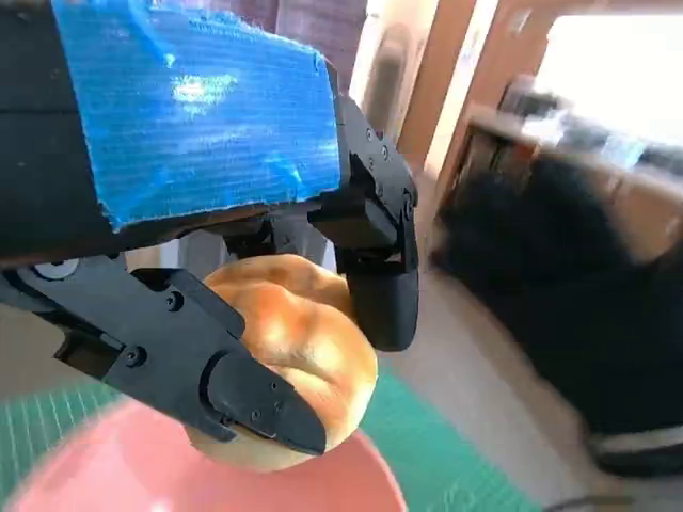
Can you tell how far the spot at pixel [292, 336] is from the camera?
about 114mm

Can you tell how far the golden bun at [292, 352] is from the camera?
about 113mm

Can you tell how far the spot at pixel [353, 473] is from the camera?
about 259mm

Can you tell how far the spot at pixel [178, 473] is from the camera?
about 261mm

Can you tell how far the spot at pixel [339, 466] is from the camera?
about 264mm

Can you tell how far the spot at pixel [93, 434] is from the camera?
about 225mm

